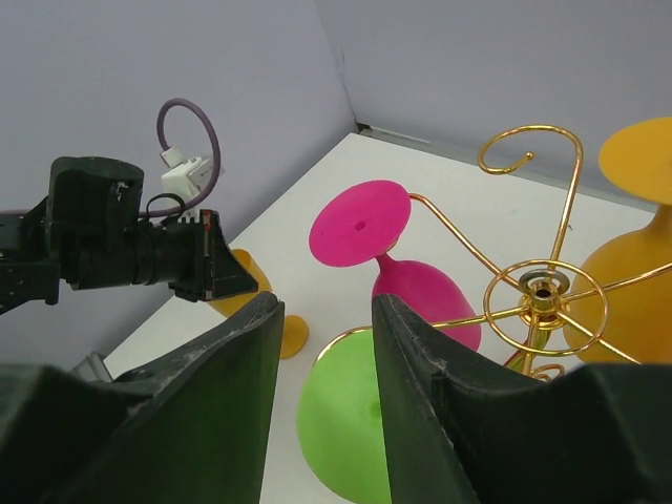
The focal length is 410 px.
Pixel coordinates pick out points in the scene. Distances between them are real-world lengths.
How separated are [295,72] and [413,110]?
0.816 ft

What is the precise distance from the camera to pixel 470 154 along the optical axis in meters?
0.790

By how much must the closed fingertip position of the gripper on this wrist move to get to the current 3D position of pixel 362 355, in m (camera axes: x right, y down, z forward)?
(0.016, 0.032, 0.046)

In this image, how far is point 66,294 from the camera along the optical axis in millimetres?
693

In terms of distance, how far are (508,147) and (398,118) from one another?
248 millimetres

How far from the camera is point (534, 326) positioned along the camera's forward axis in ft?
0.672

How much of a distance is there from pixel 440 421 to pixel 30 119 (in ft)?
2.291

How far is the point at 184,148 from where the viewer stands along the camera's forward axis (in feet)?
2.406

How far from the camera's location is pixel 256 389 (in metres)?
0.104

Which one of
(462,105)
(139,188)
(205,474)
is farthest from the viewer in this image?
(462,105)

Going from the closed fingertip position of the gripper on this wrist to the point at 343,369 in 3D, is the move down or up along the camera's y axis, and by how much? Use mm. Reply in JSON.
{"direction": "down", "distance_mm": 38}

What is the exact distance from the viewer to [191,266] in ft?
1.423

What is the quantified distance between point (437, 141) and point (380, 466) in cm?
77.4

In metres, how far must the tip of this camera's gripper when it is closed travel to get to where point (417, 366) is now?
0.071

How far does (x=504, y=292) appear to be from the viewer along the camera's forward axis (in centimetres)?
57.0

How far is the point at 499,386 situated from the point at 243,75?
31.06 inches

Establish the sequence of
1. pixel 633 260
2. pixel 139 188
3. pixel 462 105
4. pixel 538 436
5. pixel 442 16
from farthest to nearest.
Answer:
pixel 462 105 → pixel 442 16 → pixel 139 188 → pixel 633 260 → pixel 538 436

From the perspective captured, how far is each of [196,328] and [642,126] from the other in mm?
673

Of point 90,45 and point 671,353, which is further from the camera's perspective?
point 90,45

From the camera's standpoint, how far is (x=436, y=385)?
2.64 inches

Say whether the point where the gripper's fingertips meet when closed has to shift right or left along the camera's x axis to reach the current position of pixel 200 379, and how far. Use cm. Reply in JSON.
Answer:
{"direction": "left", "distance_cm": 2.1}

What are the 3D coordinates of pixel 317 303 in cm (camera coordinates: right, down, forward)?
(-2.5, 8.9, 66.6)

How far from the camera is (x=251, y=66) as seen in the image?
756 mm

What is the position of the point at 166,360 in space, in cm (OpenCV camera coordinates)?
(-3.3, 2.2, 8.2)

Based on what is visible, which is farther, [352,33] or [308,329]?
[352,33]

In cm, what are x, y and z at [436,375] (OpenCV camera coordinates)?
(1.8, 2.3, 7.4)
